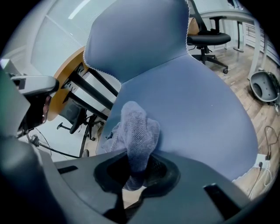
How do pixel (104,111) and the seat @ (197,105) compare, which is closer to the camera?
the seat @ (197,105)

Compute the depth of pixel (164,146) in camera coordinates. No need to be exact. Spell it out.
ten centimetres

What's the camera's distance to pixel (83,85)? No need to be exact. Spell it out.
forty centimetres

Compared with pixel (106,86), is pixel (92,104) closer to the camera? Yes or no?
no

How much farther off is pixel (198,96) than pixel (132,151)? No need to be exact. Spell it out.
three centimetres

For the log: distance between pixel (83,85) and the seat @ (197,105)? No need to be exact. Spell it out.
sixty-five centimetres

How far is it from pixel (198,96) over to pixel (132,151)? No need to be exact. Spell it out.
sixteen centimetres

